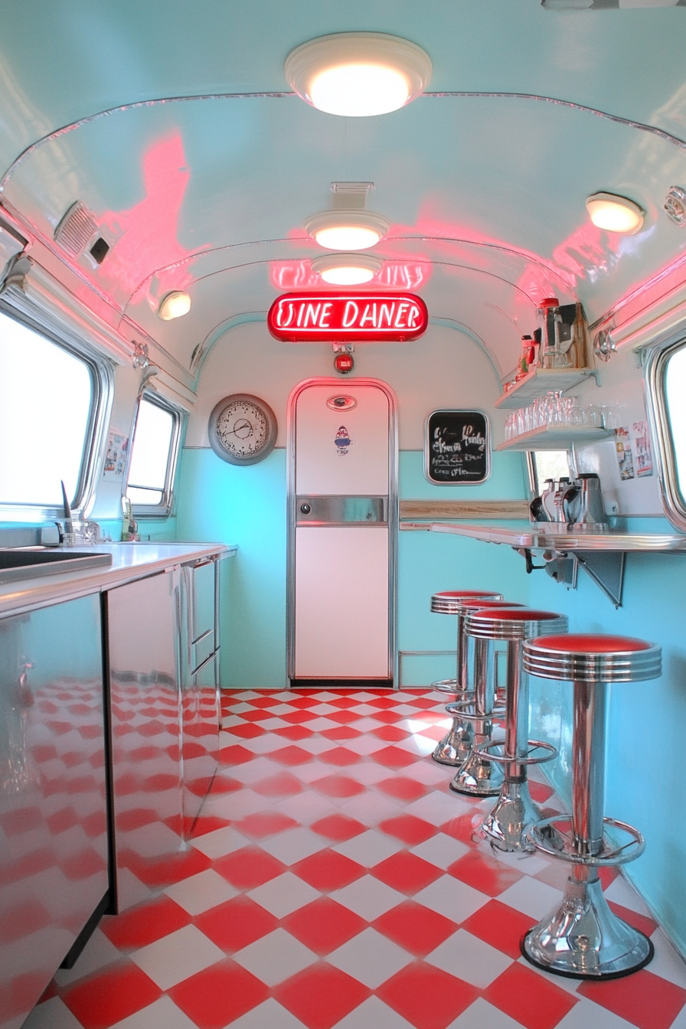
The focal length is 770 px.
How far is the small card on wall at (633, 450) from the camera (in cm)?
321.7
